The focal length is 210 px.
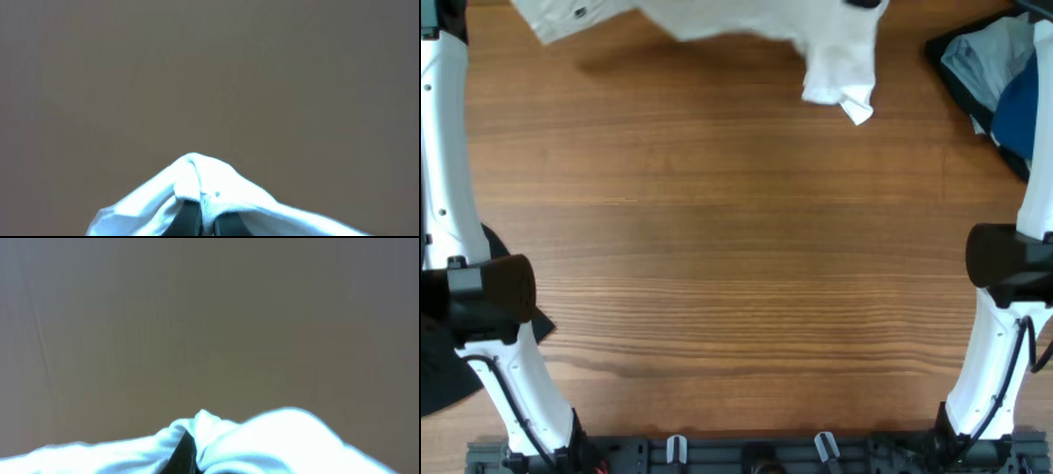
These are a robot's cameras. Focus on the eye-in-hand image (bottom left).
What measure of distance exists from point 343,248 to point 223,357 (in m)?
0.123

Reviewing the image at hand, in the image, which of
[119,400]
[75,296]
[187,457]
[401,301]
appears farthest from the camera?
[119,400]

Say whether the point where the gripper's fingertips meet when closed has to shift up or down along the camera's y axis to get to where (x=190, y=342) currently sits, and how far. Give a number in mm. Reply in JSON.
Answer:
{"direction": "up", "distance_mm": 46}

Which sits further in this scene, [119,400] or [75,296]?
[119,400]

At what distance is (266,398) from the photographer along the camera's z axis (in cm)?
19.4

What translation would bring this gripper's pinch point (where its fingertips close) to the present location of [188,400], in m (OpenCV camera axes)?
(-0.018, 0.008, 0.109)

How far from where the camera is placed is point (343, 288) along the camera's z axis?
0.163m

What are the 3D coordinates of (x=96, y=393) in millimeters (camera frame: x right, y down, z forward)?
(-112, 38, 214)

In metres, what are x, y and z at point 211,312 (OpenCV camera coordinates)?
(0.004, -0.036, 0.179)

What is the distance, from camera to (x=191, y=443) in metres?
0.073

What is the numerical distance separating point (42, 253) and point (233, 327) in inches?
6.98

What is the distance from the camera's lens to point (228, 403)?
199mm

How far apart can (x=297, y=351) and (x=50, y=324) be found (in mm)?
229

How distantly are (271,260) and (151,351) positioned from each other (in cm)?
12.6

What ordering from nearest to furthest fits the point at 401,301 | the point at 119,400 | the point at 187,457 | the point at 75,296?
the point at 187,457 < the point at 401,301 < the point at 75,296 < the point at 119,400

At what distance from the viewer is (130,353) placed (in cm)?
19.8

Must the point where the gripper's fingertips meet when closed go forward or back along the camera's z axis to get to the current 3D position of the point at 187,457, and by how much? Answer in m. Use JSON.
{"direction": "back", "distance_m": 0.032}

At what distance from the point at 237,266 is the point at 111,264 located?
4.15 inches

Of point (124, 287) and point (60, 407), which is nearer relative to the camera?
point (124, 287)

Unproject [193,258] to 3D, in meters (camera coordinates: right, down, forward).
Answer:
(-0.012, -0.077, 0.170)

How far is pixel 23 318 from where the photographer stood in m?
0.202

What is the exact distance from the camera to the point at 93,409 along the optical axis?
0.720 ft

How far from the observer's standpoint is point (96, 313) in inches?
7.54

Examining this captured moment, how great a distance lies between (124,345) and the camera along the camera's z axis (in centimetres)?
19.6

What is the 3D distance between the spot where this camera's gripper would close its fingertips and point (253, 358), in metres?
0.105

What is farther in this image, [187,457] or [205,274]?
[205,274]

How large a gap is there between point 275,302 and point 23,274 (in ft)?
0.735
